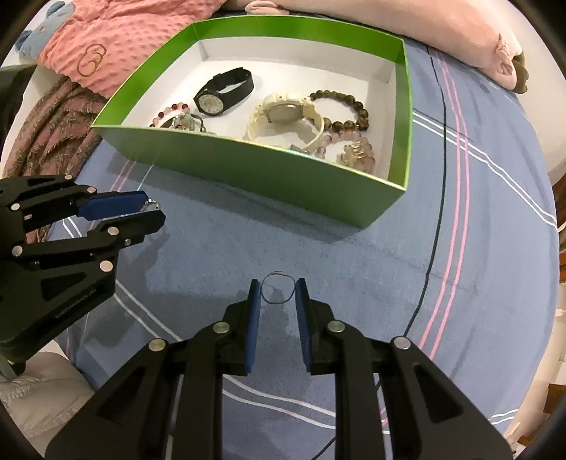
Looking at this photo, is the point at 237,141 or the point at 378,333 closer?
the point at 237,141

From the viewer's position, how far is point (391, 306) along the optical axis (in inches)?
5.86

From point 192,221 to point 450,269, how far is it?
0.772 ft

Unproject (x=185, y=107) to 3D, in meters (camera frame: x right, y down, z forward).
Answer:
(-0.112, -0.148, 0.213)

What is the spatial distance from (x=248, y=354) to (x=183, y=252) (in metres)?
0.131

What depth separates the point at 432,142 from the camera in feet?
0.598

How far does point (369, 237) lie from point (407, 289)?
55mm

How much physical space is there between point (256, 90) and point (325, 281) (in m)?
0.217

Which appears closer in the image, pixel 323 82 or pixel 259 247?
pixel 259 247

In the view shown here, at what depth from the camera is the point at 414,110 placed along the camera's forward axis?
194mm

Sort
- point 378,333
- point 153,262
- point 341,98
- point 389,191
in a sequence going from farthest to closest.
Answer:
1. point 341,98
2. point 153,262
3. point 378,333
4. point 389,191

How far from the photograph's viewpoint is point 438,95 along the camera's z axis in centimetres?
20.0

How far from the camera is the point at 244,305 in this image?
9.3cm

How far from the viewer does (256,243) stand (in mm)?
171

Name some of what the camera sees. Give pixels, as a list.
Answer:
- plush toy (478, 35)

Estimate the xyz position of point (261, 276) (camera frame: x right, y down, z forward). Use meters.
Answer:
(-0.013, 0.035, 0.164)

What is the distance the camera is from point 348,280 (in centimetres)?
15.8

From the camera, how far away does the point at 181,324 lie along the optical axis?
159 mm
